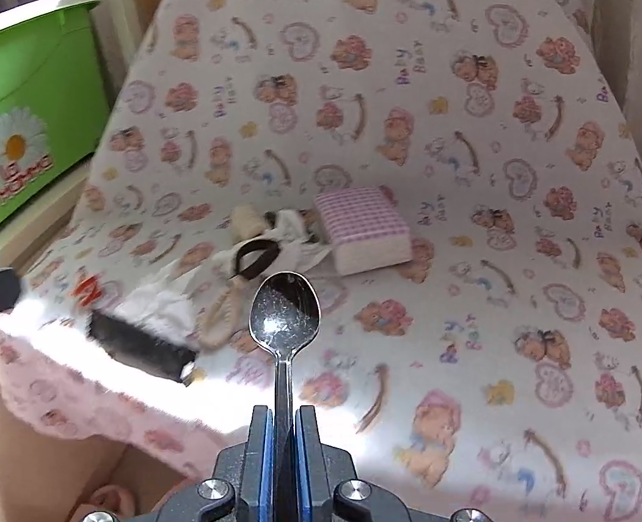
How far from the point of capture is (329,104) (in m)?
0.30

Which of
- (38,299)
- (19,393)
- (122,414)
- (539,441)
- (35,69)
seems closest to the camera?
(539,441)

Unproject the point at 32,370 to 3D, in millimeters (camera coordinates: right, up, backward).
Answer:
(-299, -103, -293)

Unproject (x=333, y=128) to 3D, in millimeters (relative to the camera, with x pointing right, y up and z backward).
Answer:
(12, 115, -311)

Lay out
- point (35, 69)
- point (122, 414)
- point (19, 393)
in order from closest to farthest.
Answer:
point (122, 414)
point (19, 393)
point (35, 69)

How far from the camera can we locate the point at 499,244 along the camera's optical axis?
266mm

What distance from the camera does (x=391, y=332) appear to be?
0.21m

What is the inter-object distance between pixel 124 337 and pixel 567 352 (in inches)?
10.65

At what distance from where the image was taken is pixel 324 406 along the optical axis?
0.570 ft

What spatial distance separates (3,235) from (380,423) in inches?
18.93

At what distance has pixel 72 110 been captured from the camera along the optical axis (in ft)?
1.43

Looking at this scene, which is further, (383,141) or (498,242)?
(383,141)

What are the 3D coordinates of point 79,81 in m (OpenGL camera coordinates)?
(-0.346, 0.288, -0.433)

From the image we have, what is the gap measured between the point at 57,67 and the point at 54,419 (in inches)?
18.72

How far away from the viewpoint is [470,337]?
0.20 metres

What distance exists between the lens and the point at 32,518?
1.091ft

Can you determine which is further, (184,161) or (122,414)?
(184,161)

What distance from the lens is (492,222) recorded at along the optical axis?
0.29 meters

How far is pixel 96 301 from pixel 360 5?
1.030 feet

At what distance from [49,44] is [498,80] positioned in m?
0.53

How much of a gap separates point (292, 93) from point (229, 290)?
0.18m

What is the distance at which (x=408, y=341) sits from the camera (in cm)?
20.1
